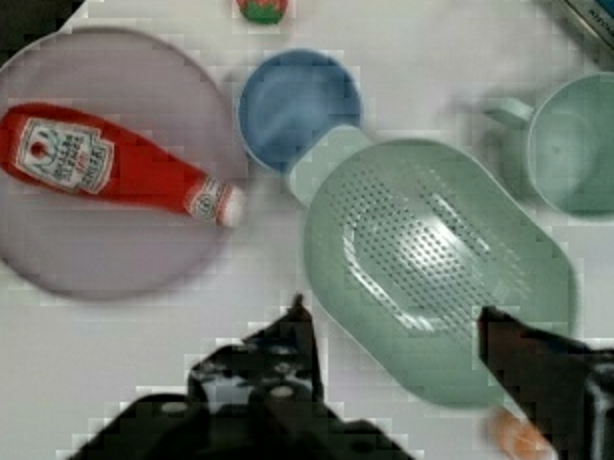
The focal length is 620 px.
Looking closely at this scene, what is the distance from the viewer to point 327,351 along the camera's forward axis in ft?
1.886

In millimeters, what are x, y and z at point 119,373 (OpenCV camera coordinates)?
(-174, 132, 567)

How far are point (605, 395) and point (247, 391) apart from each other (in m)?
0.069

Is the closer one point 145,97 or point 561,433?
point 561,433

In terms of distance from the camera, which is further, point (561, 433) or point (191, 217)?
point (191, 217)

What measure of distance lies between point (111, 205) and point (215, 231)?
99 millimetres

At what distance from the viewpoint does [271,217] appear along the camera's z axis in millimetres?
577

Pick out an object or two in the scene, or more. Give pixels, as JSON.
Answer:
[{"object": "blue bowl", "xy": [297, 107]}, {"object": "strainer", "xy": [437, 265]}]

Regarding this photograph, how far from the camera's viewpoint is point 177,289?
0.571 m

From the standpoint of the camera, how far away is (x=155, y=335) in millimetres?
569

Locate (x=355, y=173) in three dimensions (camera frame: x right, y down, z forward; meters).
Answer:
(0.040, -0.047, 0.512)

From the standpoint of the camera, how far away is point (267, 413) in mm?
104

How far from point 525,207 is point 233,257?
0.273 metres

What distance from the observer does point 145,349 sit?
0.568 metres

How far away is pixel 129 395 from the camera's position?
567 mm

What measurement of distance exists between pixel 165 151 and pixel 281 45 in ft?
0.501

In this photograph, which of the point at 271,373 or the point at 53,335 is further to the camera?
the point at 53,335

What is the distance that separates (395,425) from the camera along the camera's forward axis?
0.576 meters
